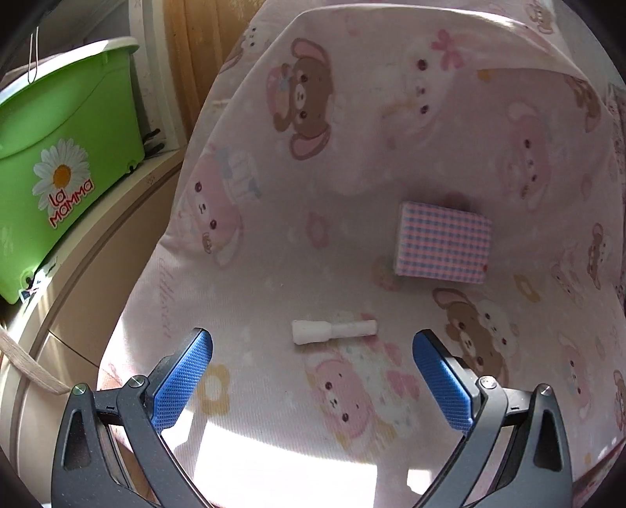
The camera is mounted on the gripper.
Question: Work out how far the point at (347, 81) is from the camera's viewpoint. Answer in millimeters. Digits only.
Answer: 131

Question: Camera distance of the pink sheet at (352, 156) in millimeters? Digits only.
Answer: 161

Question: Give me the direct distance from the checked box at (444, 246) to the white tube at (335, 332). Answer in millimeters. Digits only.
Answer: 95

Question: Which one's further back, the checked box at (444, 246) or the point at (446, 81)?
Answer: checked box at (444, 246)

